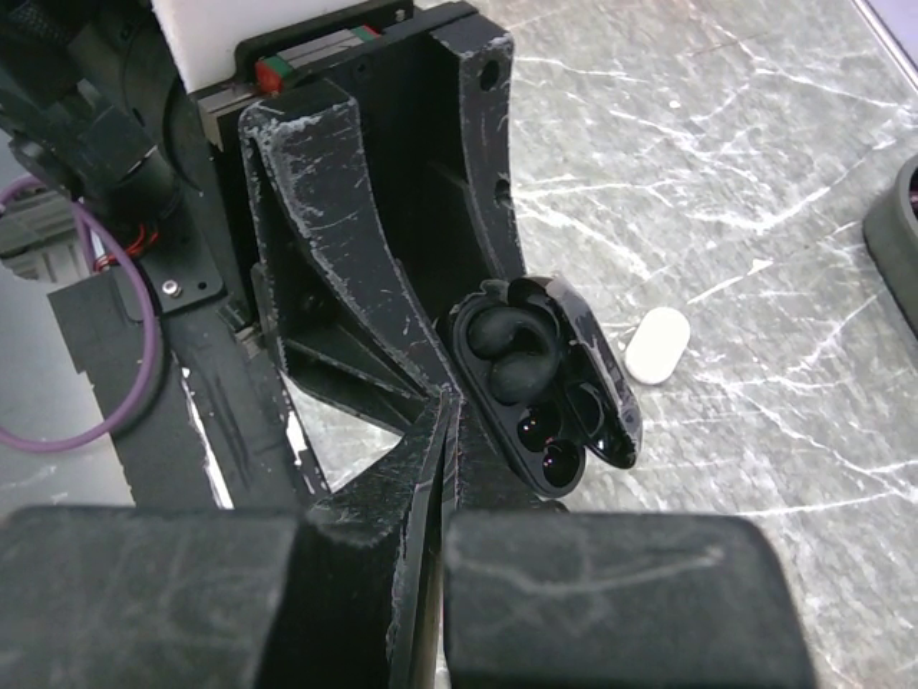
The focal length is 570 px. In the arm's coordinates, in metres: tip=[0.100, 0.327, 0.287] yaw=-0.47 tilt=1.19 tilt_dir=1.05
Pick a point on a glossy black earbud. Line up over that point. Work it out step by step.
Glossy black earbud: pixel (511, 338)
Spot straight below the gripper: (415, 480)
Offset right in the image ≈ 0.016 m
Offset up in the image ≈ 0.021 m
Image right, in the arm's axes = (cos(yaw), sin(yaw)) = (cos(-0.47), sin(-0.47)) = (0.892, -0.453)
Image up, in the arm's axes = (-sin(yaw), cos(yaw)) = (0.453, 0.892)
Move = offset right · image right + offset up · image up = 0.016 · (0.892, -0.453) + 0.021 · (0.453, 0.892) = (0.024, 0.011) m
Target = tip + move = (0.100, 0.327) + (0.024, 0.011) = (0.124, 0.338) m
Distance to move = √(0.024² + 0.011²) = 0.026 m
Lined up before the move (within 0.02 m)? 0.026 ≥ 0.02, so no
